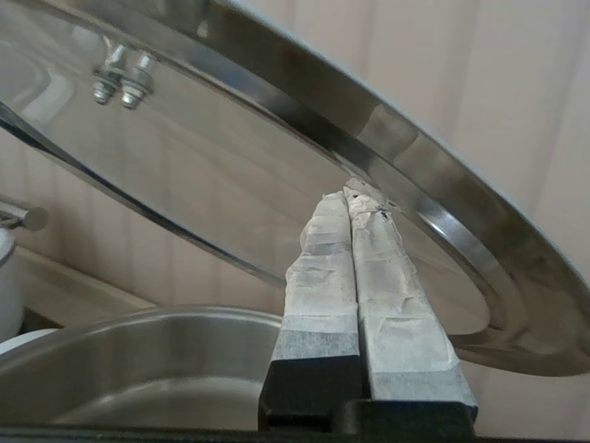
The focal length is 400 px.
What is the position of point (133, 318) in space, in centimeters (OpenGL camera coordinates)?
(-14.1, -8.5, -35.3)

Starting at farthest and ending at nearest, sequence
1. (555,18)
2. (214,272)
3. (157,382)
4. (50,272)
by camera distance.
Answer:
(50,272) → (214,272) → (157,382) → (555,18)

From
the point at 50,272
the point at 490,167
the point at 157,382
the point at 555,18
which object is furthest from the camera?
the point at 50,272

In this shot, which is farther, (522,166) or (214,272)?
(214,272)

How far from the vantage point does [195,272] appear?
50.4 cm

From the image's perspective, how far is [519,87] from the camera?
0.901 ft

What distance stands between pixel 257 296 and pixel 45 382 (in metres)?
0.213

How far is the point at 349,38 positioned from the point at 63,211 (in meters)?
0.505

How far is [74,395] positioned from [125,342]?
2.11 inches

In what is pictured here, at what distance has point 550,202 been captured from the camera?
282 mm

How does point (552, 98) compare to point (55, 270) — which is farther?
point (55, 270)

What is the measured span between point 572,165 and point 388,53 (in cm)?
16.2

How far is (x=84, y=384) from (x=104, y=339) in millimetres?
39

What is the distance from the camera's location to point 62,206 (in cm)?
61.1

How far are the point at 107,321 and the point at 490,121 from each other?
352 mm

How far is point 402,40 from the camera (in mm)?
309

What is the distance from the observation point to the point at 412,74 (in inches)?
12.27

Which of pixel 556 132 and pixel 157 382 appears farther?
pixel 157 382

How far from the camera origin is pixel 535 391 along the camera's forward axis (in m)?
0.317

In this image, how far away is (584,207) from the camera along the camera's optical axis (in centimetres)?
27.1

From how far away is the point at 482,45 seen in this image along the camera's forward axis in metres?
0.281

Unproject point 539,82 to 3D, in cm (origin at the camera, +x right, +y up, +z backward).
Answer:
(17.2, 9.7, -26.8)

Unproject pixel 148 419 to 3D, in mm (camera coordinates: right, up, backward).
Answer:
(-125, -170, -342)
